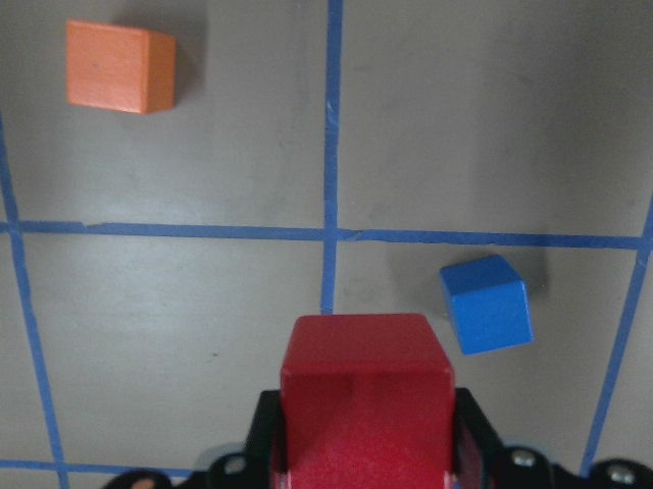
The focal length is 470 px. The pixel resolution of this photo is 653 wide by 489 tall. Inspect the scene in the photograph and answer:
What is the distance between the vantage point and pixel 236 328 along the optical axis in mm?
388

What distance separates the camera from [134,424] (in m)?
0.424

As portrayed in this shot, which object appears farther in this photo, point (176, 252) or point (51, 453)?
point (51, 453)

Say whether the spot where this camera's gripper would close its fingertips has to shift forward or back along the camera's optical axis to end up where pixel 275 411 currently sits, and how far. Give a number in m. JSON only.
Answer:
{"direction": "back", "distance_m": 0.020}

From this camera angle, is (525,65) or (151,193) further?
(151,193)

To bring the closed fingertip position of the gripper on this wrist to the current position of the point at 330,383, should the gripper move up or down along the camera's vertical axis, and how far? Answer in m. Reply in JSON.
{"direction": "up", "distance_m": 0.018}

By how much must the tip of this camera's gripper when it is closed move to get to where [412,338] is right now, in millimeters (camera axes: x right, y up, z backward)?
(15, 27, 7)

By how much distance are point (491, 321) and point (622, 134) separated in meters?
0.160

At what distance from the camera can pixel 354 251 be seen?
0.363 meters

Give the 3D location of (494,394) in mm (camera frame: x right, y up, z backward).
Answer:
(140, -127, -402)

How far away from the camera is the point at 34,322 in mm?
392

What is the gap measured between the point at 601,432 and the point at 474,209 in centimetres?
23.8

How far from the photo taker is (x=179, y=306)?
38.3cm

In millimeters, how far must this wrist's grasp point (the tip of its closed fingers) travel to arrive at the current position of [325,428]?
29

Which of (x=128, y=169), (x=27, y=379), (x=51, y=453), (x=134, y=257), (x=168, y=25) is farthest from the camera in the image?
(x=51, y=453)

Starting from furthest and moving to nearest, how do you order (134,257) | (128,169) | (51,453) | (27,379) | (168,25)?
(51,453) → (27,379) → (134,257) → (128,169) → (168,25)

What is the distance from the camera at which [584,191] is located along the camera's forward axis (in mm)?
342

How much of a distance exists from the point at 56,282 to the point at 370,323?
0.314 metres

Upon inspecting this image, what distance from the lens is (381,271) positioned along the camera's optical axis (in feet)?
1.206

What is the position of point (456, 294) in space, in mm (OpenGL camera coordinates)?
(87, -34, -322)

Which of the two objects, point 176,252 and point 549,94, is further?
point 176,252

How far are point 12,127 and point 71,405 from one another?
0.790ft

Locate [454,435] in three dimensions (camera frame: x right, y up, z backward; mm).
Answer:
(37, -57, -140)

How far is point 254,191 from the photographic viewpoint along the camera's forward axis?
350 millimetres

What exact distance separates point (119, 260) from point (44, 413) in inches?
6.84

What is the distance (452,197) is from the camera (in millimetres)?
347

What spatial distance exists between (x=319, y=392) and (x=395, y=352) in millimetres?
25
